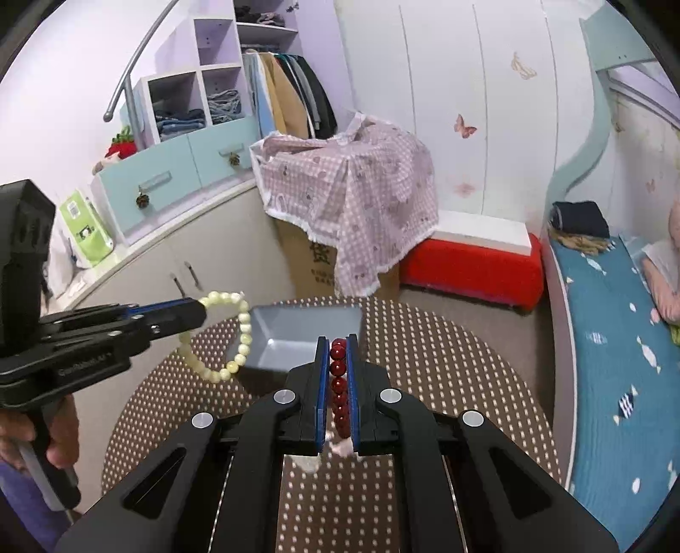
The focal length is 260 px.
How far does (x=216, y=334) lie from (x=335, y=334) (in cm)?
20.7

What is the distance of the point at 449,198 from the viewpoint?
4.508 feet

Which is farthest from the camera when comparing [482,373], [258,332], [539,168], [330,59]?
[330,59]

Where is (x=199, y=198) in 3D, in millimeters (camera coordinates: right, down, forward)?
(-546, -347, 920)

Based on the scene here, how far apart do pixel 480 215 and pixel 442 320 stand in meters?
1.26

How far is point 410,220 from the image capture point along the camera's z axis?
3.842 ft

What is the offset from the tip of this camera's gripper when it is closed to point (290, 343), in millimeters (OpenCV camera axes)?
(-63, 45, 227)

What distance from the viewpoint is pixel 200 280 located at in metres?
0.90

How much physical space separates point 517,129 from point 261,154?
1.26m

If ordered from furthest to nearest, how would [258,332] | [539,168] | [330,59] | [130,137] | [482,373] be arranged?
[330,59]
[539,168]
[130,137]
[258,332]
[482,373]

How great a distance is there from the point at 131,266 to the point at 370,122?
1315 mm

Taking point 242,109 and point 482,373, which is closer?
point 482,373

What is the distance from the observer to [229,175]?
1009 mm

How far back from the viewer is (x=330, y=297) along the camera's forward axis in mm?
425

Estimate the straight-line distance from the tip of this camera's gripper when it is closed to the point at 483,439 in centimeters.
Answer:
8.6

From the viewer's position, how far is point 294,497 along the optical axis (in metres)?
0.19

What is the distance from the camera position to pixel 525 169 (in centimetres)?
102.3

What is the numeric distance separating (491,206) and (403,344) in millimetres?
1333

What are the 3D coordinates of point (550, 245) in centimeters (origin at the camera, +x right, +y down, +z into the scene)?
(105.2, -19.0, 95.4)

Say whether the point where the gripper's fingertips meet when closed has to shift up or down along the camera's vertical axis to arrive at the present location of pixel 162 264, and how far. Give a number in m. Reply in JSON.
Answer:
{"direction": "up", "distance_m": 0.102}

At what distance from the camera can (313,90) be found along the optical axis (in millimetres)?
1147

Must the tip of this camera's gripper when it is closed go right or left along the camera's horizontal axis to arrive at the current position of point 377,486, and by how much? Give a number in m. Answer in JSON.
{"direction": "right", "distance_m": 0.039}

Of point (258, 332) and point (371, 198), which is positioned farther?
point (371, 198)

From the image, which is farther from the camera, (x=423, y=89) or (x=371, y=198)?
(x=423, y=89)

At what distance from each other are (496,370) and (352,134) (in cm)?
136.0

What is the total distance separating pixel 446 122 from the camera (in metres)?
1.12

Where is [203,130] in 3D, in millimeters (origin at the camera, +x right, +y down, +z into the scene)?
(-526, -617, 830)
